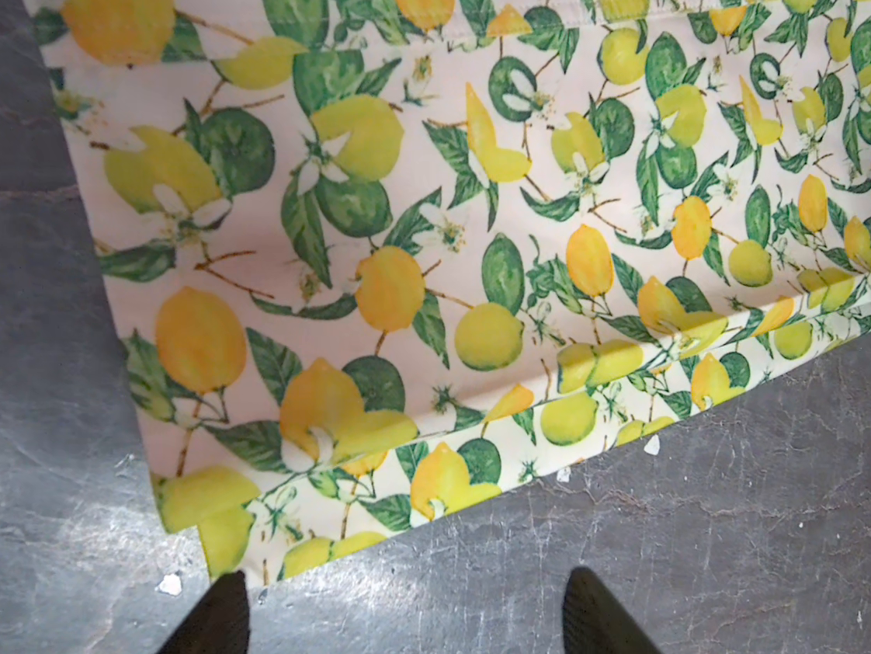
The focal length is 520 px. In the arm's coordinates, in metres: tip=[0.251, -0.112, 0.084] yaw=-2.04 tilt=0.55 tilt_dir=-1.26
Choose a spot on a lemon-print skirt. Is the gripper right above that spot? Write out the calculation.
Lemon-print skirt: at (485, 108)
Going straight down, the gripper lands at: (312, 469)
Offset right in the picture ≈ 0.055 m
Offset up in the picture ≈ 0.100 m
Picture right, in the arm's axes = (cos(yaw), sin(yaw)) = (cos(-2.04), sin(-2.04)) = (-0.452, -0.892)
Picture up, in the arm's axes = (-sin(yaw), cos(yaw)) = (0.892, -0.452)
Move = offset right × picture right + offset up × picture up = 0.055 × (-0.452, -0.892) + 0.100 × (0.892, -0.452) = (0.064, -0.094) m
Target = tip + move = (0.251, -0.112) + (0.064, -0.094) = (0.315, -0.206) m
Length of the move = √(0.064² + (-0.094)²) = 0.114 m
Lined up (within 0.02 m)? 0.114 ≥ 0.02, so no
